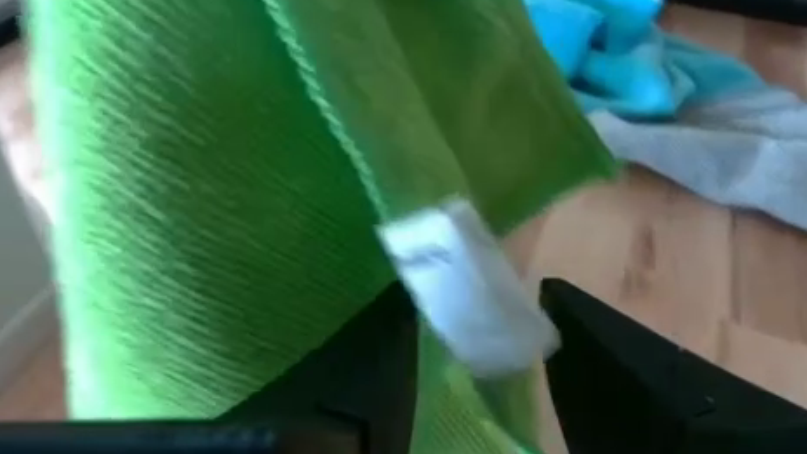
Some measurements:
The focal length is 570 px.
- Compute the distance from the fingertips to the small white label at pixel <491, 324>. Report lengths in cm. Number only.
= 3.0
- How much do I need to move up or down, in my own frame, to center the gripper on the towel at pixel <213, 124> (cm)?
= up 3.7
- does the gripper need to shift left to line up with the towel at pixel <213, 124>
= Yes.
